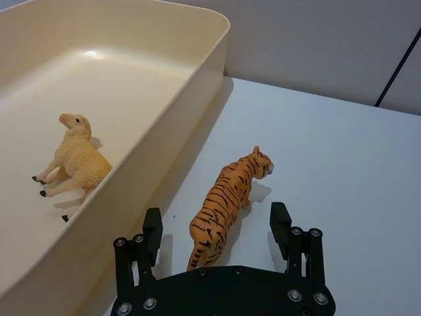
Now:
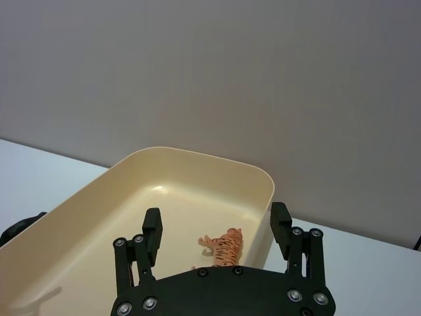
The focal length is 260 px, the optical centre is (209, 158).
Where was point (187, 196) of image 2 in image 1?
[128, 61]
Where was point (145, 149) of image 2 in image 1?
out of view
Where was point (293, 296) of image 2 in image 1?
on the gripper
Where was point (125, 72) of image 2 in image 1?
out of view
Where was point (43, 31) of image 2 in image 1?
out of view
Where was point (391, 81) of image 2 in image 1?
out of view
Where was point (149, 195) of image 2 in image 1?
[80, 61]
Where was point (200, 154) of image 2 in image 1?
out of view
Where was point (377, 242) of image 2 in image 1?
[337, 100]
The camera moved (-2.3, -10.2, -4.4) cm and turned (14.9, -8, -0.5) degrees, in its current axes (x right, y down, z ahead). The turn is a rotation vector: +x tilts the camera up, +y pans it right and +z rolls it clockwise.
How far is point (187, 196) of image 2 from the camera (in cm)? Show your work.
Same point in image 1: (128, 61)
Lens distortion: small
Without the rotation = (128, 61) rotated by (-14.9, 8, 0.5) degrees = (171, 134)
Parallax in y = 134 - 196 = -62 px
Pixels from centre = 134 - 158 = -24 px
Depth = (focal length * move down - pixels from centre * move ahead) / parallax = (260 * (-10.2) - (-24) * (-4.4)) / (-62) = (-2652 - 105.6) / (-62) = -2757.6 / (-62) = 44.5 cm
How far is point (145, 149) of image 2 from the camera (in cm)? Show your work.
Same point in image 1: out of view, so can't triangulate
Depth by eye: about 43.8 cm
